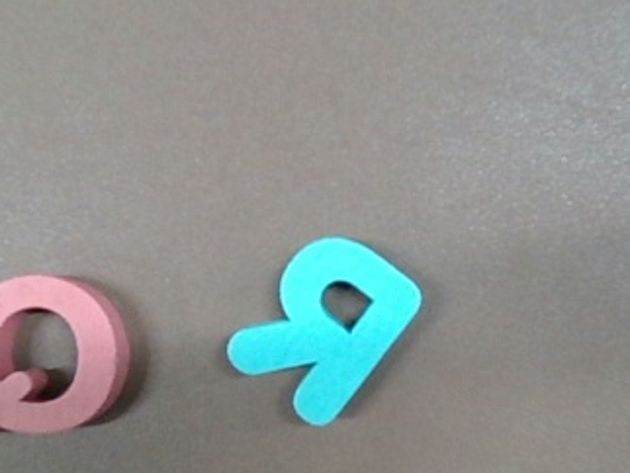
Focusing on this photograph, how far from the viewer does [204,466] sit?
154 mm

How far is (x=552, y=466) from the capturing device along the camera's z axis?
0.486 feet

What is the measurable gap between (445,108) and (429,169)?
0.49 inches

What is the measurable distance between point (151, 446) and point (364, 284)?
56 millimetres

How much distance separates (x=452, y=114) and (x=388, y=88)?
1.4cm

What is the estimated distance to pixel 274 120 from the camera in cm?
15.6

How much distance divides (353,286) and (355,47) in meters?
0.048

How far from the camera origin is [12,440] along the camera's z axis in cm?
15.7

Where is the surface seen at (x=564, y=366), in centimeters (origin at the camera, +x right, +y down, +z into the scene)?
(5.0, 2.6, 14.9)

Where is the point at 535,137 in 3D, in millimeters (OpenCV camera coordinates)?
(44, -20, 151)

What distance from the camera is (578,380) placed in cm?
14.8

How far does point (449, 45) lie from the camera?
0.504 feet

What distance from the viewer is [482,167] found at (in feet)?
0.499

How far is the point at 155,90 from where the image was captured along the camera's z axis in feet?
0.519

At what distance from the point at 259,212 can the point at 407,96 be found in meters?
0.038

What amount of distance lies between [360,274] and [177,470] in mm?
56

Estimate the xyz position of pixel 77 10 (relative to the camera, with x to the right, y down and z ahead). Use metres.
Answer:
(-0.049, -0.046, 0.160)

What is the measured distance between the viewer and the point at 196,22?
15.8cm
